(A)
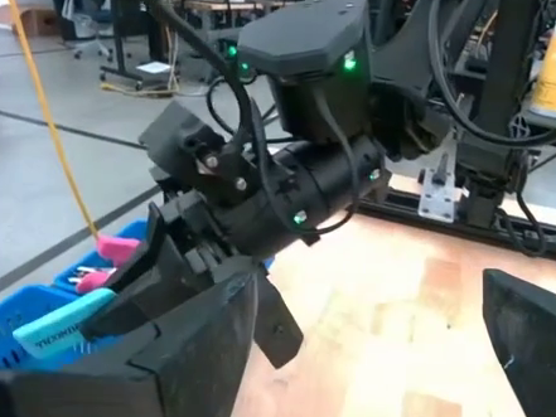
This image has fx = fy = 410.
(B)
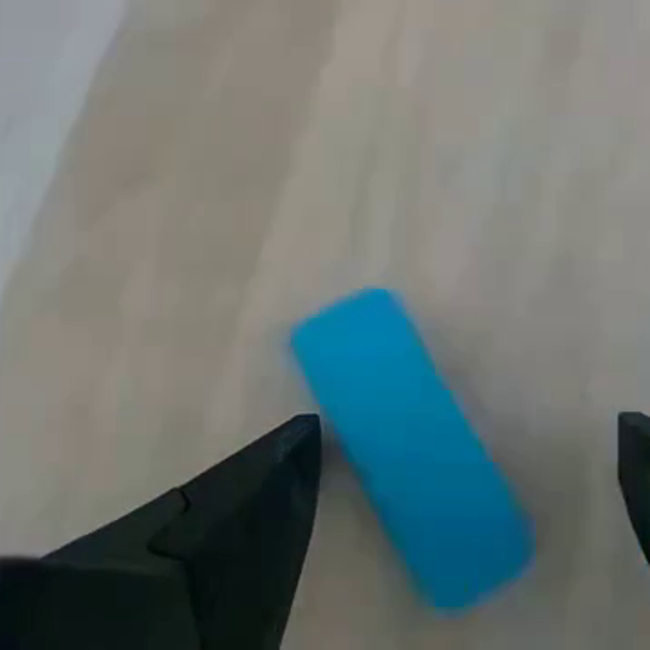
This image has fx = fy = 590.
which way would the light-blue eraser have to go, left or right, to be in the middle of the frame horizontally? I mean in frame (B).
left

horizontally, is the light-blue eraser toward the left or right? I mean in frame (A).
left

